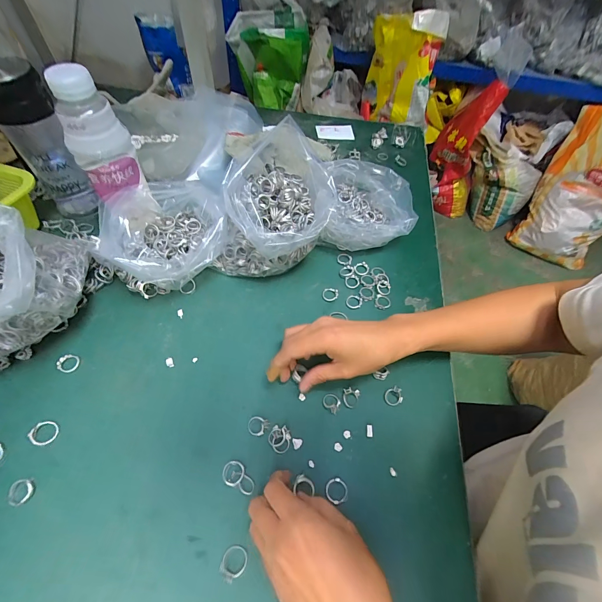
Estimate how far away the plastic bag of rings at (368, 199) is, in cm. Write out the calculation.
Edge pixels: (330, 217), (418, 217)
Actual size ≈ 12.8 cm
Size in the image = 418 - 330 = 88 px
Focal length ≈ 310 px
Distance = focal length × actual size / size in the image = 310 × 12.8 / 88 = 45.1 cm
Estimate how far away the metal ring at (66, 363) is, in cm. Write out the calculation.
Edge pixels: (55, 363), (80, 363)
Actual size ≈ 2.7 cm
Size in the image = 80 - 55 = 25 px
Distance = focal length × actual size / size in the image = 310 × 2.7 / 25 = 33.5 cm
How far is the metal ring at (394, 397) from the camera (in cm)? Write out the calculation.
Edge pixels: (394, 386), (394, 406)
Actual size ≈ 2.2 cm
Size in the image = 406 - 386 = 20 px
Distance = focal length × actual size / size in the image = 310 × 2.2 / 20 = 34.1 cm
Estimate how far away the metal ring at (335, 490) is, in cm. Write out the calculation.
Edge pixels: (336, 476), (336, 505)
Actual size ≈ 2.7 cm
Size in the image = 505 - 476 = 29 px
Distance = focal length × actual size / size in the image = 310 × 2.7 / 29 = 28.9 cm
